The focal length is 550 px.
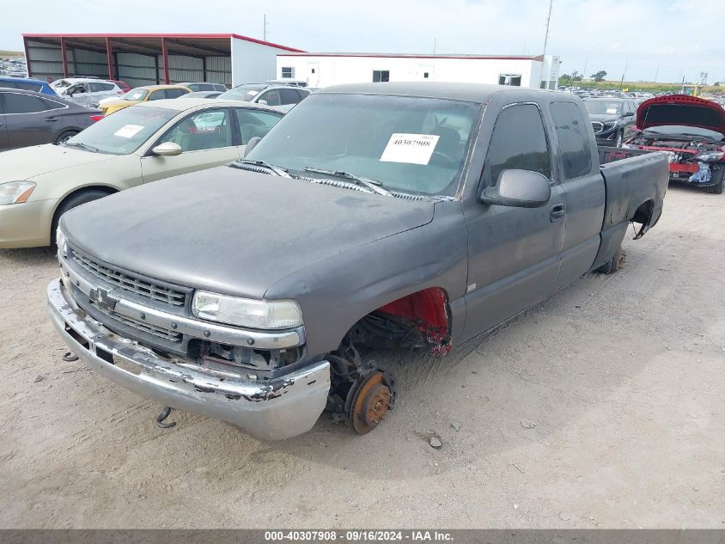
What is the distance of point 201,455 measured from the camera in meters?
2.93

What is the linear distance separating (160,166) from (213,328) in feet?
13.8

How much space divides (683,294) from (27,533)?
18.9 ft

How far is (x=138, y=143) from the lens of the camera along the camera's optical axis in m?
6.01

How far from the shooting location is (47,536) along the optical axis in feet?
7.82

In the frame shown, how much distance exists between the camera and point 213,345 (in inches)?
98.4

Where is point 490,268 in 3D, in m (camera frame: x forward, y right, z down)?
(3.40, 0.79, -0.02)

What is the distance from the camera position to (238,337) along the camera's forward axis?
231cm

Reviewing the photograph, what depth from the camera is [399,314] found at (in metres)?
3.30

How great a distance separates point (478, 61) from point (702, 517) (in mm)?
31355

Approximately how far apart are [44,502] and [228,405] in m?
1.06

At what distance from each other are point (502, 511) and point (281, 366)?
128 cm

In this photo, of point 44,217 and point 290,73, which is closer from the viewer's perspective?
point 44,217

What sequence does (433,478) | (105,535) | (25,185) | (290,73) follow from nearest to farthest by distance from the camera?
(105,535), (433,478), (25,185), (290,73)

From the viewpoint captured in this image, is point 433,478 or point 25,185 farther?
point 25,185

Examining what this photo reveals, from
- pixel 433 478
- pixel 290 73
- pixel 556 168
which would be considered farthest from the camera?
pixel 290 73

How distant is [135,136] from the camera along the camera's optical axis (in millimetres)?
6092

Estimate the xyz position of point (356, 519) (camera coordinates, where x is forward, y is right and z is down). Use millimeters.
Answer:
(2559, -29, 1141)

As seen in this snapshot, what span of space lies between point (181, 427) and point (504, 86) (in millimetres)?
3088

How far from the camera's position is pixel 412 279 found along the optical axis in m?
2.81

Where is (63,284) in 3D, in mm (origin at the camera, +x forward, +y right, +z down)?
(3177, -1708, 74)

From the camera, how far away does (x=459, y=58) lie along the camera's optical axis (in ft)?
102

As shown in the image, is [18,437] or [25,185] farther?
[25,185]
